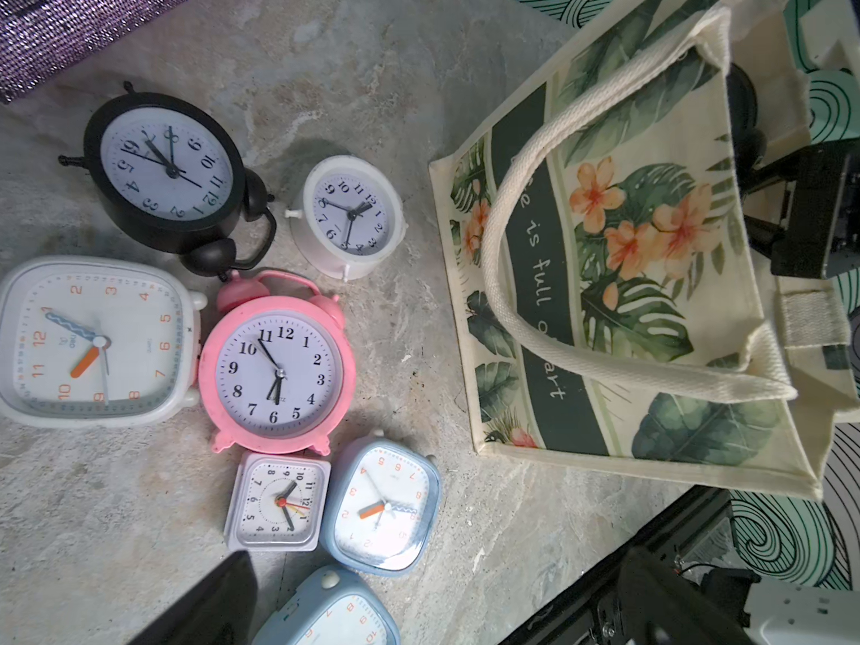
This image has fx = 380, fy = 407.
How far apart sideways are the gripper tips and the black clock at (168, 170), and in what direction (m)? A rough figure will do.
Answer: left by 0.18 metres
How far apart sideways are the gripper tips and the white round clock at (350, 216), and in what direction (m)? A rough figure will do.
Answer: left by 0.07 metres
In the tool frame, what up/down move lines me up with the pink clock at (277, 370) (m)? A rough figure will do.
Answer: down by 0.05 metres
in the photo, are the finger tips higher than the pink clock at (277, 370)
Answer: no
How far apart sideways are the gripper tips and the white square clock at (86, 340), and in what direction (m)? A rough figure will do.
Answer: left by 0.20 metres
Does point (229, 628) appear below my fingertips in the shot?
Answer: yes
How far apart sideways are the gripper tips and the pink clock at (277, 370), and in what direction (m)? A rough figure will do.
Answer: left by 0.12 metres
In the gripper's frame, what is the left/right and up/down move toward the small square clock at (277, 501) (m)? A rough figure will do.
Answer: left by 0.12 metres, down by 0.13 metres
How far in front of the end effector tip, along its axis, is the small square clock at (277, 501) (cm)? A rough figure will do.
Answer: 13 centimetres
